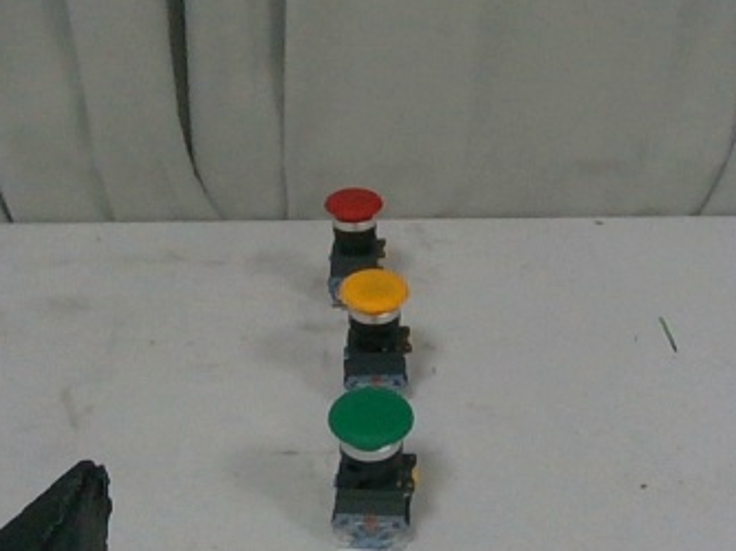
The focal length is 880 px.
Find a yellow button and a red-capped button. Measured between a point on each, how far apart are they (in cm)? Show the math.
Yellow button: at (371, 292), depth ~ 47.8 cm
Red-capped button: at (351, 203), depth ~ 57.1 cm
Offset across the image ~ 5.6 cm
Depth offset = 57.1 - 47.8 = 9.3 cm
Total distance = sqrt(offset across the image**2 + depth offset**2) = sqrt(5.6**2 + 9.3**2) = 10.9 cm
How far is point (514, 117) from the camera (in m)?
0.641
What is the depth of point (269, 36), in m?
0.603
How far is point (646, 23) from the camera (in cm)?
59.5
